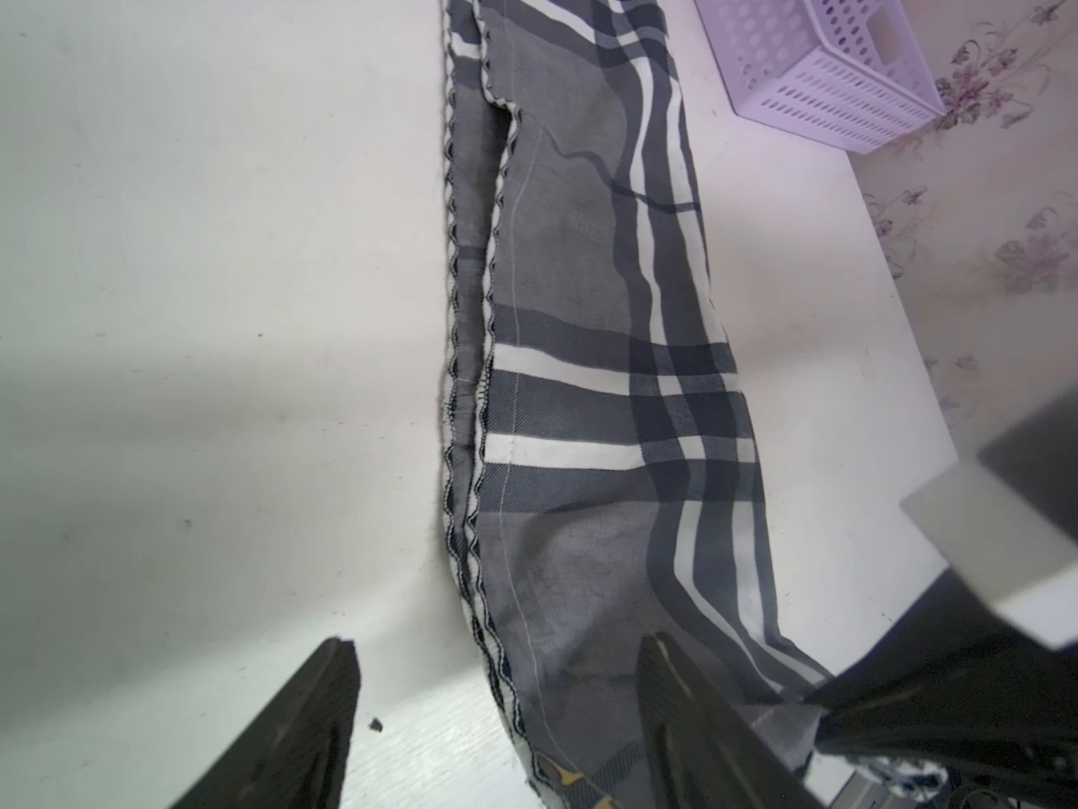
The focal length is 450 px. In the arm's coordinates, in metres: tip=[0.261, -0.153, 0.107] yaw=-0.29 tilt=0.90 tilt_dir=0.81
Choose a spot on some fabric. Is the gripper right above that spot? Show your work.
Fabric: at (599, 350)
Spot straight below the gripper: (379, 609)
Error right in the image ≈ 0.117 m
Error up in the image ≈ 0.123 m
Image right, in the arm's axes = (cos(yaw), sin(yaw)) = (cos(-0.29), sin(-0.29)) = (0.958, -0.286)
Image up, in the arm's axes = (-sin(yaw), cos(yaw)) = (0.286, 0.958)
Move = error right × image right + error up × image up = 0.117 × (0.958, -0.286) + 0.123 × (0.286, 0.958) = (0.147, 0.084) m
Target = tip + move = (0.261, -0.153) + (0.147, 0.084) = (0.408, -0.069) m
Distance to move = √(0.147² + 0.084²) = 0.169 m
Lined up (within 0.02 m)? 0.169 ≥ 0.02, so no
